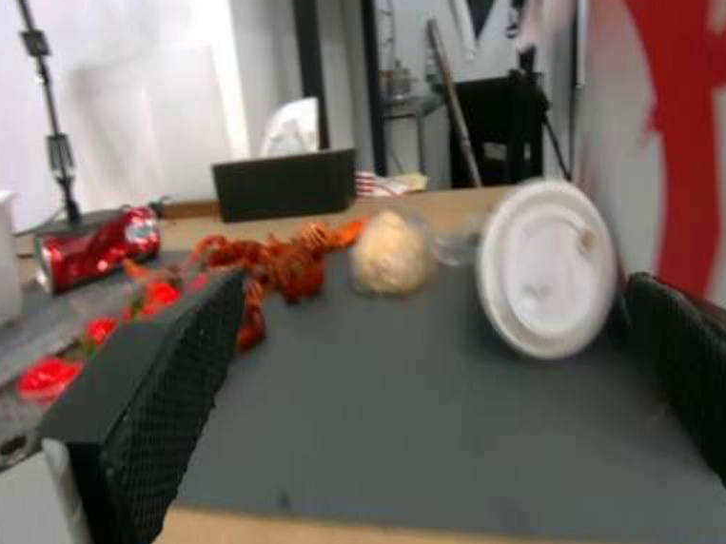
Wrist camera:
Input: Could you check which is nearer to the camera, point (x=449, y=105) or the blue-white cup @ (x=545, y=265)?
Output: the blue-white cup @ (x=545, y=265)
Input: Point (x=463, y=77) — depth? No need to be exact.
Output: around 2.61m
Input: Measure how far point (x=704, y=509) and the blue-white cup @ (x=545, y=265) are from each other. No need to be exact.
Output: around 0.13m
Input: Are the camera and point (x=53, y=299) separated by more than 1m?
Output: no
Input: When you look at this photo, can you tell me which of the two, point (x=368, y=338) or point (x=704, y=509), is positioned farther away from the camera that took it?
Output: point (x=368, y=338)
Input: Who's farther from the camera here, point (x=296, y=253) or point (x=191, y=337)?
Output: point (x=296, y=253)
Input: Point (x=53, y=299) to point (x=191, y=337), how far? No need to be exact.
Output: around 0.59m
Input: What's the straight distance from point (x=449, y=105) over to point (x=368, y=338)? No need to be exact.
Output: around 2.32m
